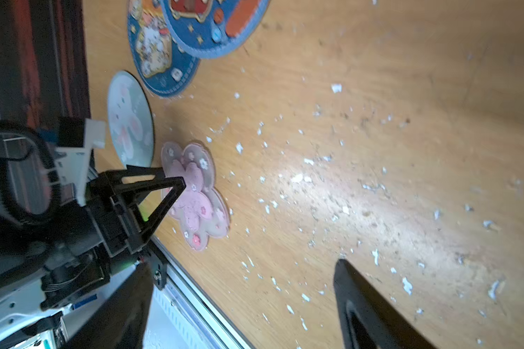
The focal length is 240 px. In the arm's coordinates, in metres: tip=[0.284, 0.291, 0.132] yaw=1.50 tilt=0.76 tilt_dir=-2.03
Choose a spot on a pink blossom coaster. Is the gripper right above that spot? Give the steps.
Pink blossom coaster: pixel (199, 209)
Spot straight below the gripper: (340, 185)
Error right in the picture ≈ -0.177 m
Error up in the picture ≈ -0.080 m
Picture right, in the arm's axes = (cos(yaw), sin(yaw)) = (cos(1.50), sin(1.50)) = (0.071, 0.997)
Picture up, in the arm's axes = (-sin(yaw), cos(yaw)) = (-0.997, 0.071)
Move = error right × picture right + error up × picture up = -0.177 × (0.071, 0.997) + (-0.080) × (-0.997, 0.071) = (0.067, -0.182) m
New position = tip + move = (0.284, 0.291) + (0.067, -0.182) = (0.351, 0.109) m
Length of the move = √(0.067² + (-0.182)²) = 0.194 m
Lined up (within 0.02 m)? 0.194 ≥ 0.02, so no
